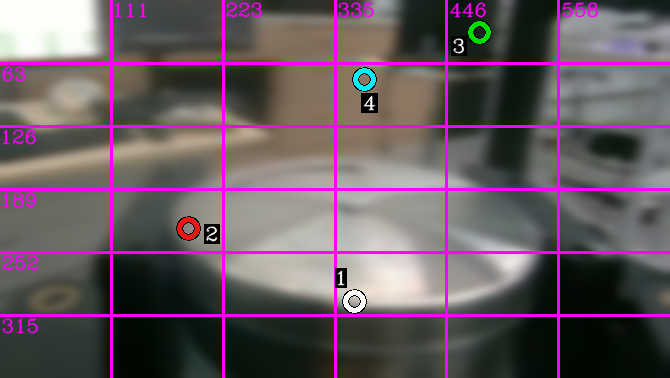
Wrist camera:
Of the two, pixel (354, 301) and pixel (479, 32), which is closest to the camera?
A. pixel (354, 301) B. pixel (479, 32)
A

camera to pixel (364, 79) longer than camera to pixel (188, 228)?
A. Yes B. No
A

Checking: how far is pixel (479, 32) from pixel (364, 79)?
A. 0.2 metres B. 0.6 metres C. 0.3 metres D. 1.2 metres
D

